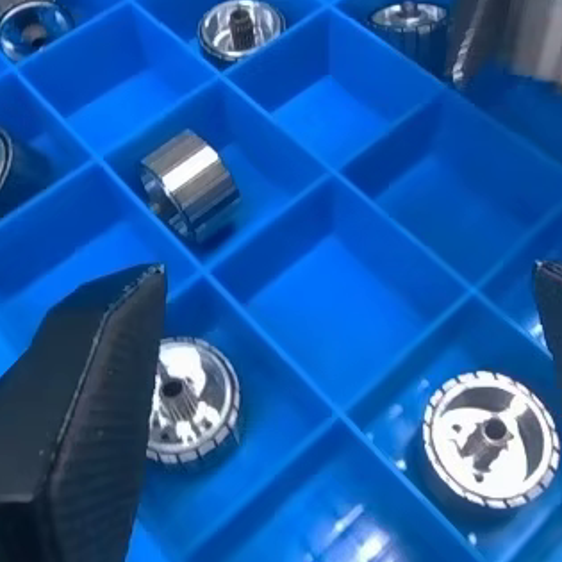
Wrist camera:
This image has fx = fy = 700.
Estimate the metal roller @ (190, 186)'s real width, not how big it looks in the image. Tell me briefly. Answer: It measures about 27 millimetres.
